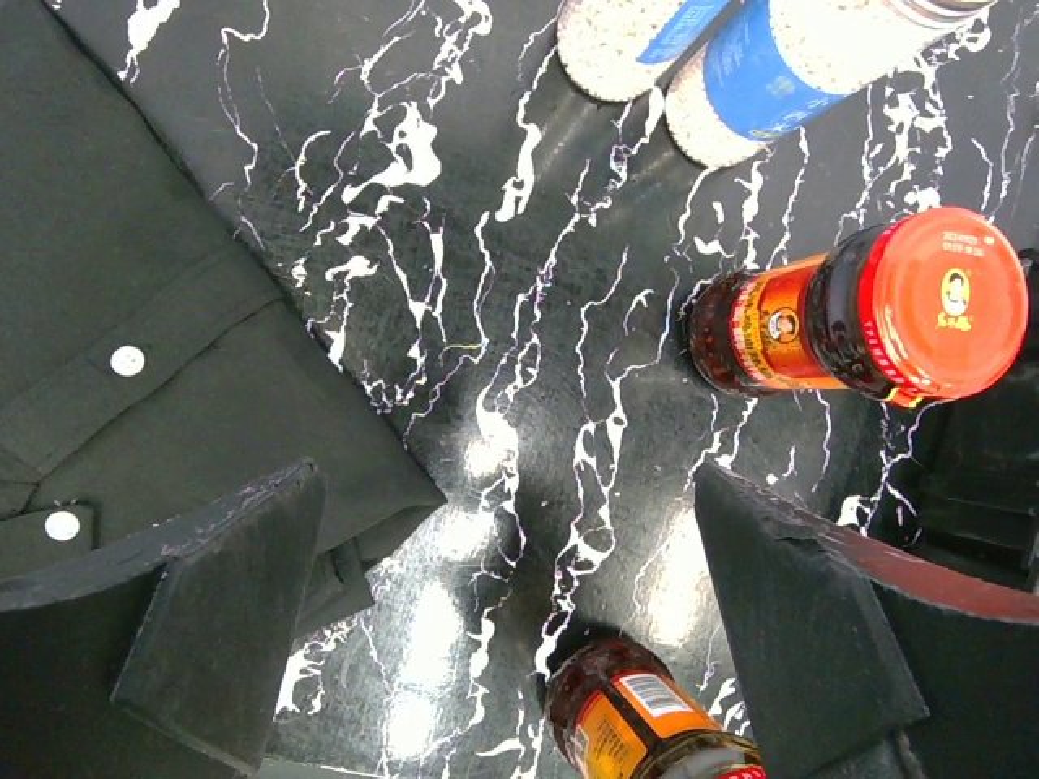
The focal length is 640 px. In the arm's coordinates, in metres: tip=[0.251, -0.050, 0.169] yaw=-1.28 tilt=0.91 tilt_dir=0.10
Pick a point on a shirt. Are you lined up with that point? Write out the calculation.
Shirt: pixel (130, 325)
Where the gripper would land if lowered vertically: (434, 441)
Offset right in the picture ≈ -0.123 m
Offset up in the picture ≈ 0.046 m
Picture right, in the arm's axes = (cos(yaw), sin(yaw)) = (cos(-1.28), sin(-1.28)) = (0.287, -0.958)
Picture up, in the arm's axes = (-sin(yaw), cos(yaw)) = (0.958, 0.287)
Move = offset right * picture right + offset up * picture up = -0.123 * (0.287, -0.958) + 0.046 * (0.958, 0.287) = (0.009, 0.131) m
New position = tip + move = (0.251, -0.050) + (0.009, 0.131) = (0.260, 0.081) m
Length of the move = sqrt(0.009^2 + 0.131^2) = 0.131 m
Lined up (within 0.02 m)? 0.131 >= 0.02, so no
